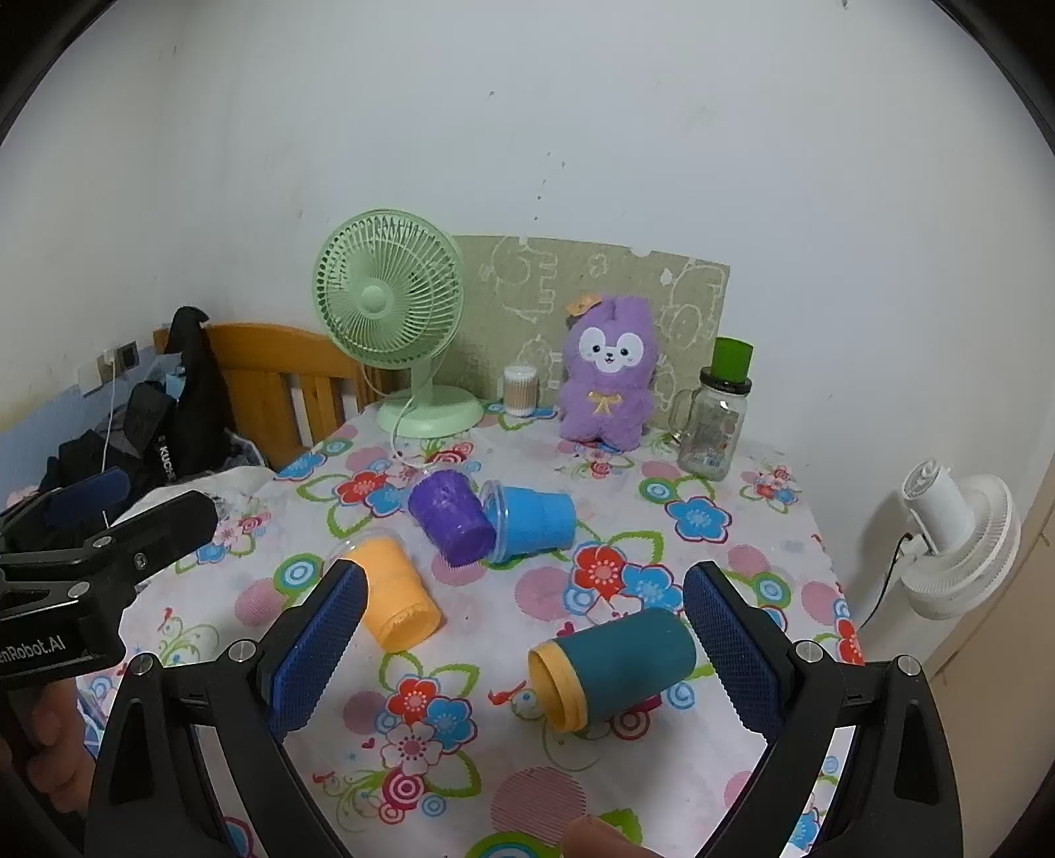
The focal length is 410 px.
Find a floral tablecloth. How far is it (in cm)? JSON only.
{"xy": [462, 759], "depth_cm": 20.8}
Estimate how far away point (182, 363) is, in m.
0.679
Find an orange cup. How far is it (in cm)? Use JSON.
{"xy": [396, 594], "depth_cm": 26.9}
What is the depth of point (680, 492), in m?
0.489
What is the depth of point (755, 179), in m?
0.428
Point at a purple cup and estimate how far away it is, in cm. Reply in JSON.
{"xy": [452, 517], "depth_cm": 35.1}
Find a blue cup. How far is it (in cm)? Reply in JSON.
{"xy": [533, 523], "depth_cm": 35.7}
